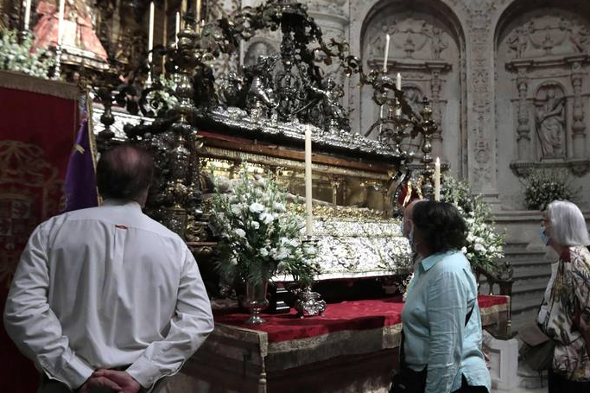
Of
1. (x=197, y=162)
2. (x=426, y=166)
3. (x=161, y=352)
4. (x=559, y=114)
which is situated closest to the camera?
(x=161, y=352)

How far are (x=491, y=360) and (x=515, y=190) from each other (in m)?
5.59

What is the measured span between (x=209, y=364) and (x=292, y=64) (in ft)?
8.76

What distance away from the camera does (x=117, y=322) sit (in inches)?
77.4

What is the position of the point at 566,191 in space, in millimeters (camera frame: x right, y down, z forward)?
(5121, -106, 9497)

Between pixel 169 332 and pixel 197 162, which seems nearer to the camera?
pixel 169 332

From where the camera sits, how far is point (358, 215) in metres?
4.42

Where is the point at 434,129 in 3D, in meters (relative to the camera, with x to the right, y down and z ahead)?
(1.44, -0.69, 5.38)

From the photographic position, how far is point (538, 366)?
5.56 metres

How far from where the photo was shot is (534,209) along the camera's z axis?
31.7ft

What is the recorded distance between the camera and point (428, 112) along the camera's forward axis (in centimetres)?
502

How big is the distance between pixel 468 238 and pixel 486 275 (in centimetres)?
43

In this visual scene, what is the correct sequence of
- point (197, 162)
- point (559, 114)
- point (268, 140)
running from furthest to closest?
point (559, 114)
point (268, 140)
point (197, 162)

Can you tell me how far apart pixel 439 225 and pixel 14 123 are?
3.38 meters

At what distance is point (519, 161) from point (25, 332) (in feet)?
32.6

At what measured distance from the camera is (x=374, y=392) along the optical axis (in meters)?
3.67

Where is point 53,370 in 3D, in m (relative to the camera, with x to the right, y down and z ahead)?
(-0.75, 0.56, 1.86)

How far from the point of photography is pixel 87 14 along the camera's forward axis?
7.84m

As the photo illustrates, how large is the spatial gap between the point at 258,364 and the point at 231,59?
6.48m

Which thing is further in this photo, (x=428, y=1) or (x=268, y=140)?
(x=428, y=1)

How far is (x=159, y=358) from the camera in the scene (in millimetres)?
1934

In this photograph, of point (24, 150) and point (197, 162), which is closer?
point (197, 162)

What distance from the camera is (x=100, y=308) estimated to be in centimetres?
197
